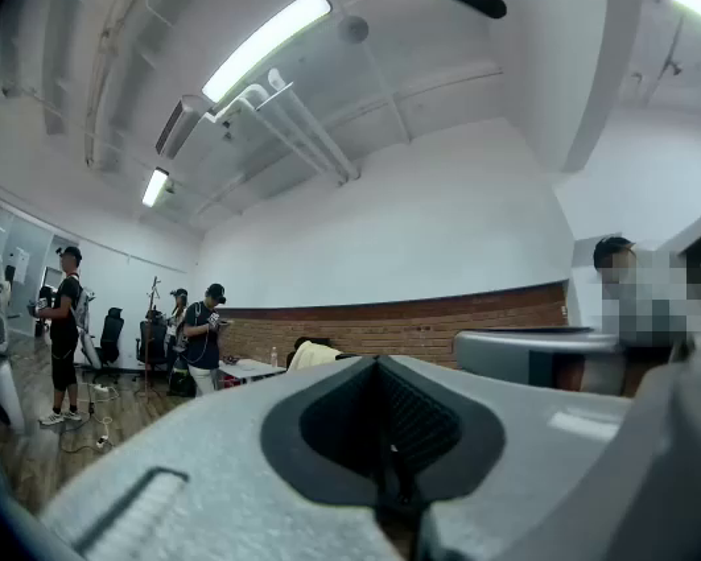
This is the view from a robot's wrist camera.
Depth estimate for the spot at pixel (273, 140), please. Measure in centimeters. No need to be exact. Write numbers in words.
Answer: one hundred ninety-nine centimetres
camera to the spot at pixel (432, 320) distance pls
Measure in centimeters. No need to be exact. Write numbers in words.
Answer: one hundred fifty centimetres
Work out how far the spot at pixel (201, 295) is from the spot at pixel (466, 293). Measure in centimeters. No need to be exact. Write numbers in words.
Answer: four hundred forty-four centimetres
